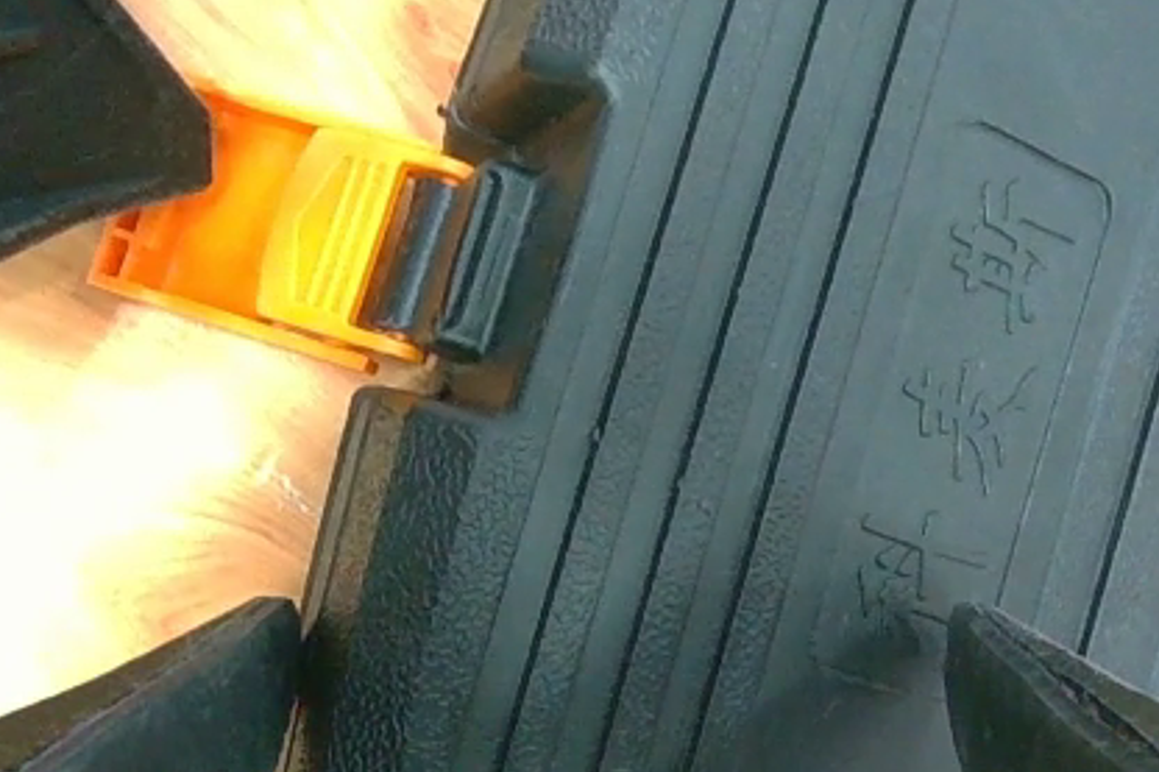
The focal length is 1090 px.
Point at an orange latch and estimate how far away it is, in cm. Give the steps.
Position in the image: (268, 257)
Edges: (251, 335), (306, 122)
Span in pixels = sqrt((306 - 251)**2 + (335 - 122)**2) = 220 px
Physical span ~ 3.3 cm
Distance from the camera = focal length * physical span / span in pixels = 1090 * 3.3 / 220 = 16.4 cm
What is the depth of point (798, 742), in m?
0.139
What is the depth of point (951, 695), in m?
0.149
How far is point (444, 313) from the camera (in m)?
0.128
